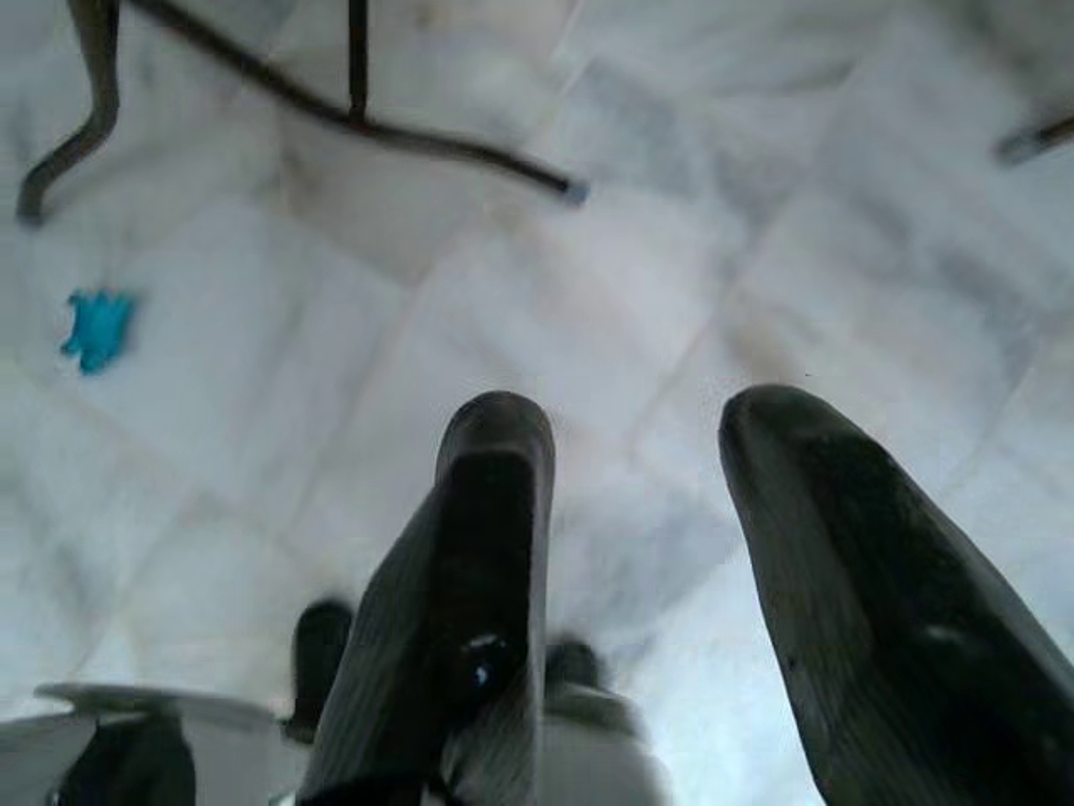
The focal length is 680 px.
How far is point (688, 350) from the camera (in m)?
0.686
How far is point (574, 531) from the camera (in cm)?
66.4
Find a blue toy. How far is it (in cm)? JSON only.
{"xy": [103, 314], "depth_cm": 71.4}
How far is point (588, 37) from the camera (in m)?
0.788
